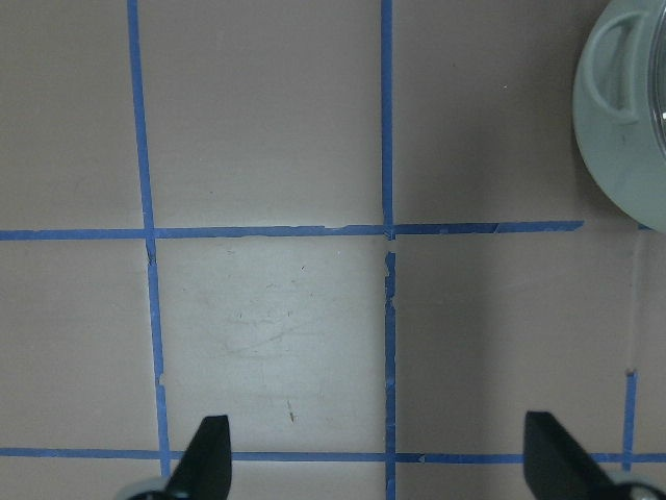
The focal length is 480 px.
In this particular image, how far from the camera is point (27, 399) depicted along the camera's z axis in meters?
0.511

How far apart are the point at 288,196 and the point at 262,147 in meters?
0.052

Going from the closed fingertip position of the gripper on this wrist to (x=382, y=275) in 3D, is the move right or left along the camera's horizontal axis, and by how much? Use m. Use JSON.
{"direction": "right", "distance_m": 0.033}

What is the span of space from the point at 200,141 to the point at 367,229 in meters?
0.182

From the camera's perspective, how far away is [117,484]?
0.520m

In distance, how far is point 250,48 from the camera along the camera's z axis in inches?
17.69

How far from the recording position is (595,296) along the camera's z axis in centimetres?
46.6

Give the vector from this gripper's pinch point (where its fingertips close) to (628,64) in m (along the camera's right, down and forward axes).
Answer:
(0.183, -0.183, 0.162)

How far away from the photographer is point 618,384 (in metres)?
0.478

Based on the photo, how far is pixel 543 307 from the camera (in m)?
0.470

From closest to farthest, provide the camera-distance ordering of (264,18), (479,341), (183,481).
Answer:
(183,481) < (264,18) < (479,341)

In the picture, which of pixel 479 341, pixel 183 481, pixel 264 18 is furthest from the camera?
pixel 479 341

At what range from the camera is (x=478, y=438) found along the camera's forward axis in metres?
0.493

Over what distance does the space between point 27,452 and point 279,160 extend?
41.8 centimetres

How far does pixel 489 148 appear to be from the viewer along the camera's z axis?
45.2 cm

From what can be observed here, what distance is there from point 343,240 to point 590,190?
0.236m

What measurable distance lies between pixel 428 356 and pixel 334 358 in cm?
9.4

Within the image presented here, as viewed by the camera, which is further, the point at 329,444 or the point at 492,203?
the point at 329,444

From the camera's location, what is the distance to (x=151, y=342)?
495mm

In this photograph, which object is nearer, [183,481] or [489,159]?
[183,481]

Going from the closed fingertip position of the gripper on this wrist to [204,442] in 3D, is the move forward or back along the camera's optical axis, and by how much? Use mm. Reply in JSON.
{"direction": "back", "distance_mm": 33}

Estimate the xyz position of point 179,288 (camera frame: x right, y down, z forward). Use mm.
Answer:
(-157, 36, 485)

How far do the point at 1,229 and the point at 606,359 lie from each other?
0.618 meters

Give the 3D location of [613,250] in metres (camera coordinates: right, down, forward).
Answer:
(0.264, -0.001, 0.459)

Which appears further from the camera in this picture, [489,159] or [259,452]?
[259,452]

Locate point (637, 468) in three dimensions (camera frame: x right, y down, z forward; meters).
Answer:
(0.307, 0.220, 0.489)

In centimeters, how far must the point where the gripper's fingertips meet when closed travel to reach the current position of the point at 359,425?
35.8
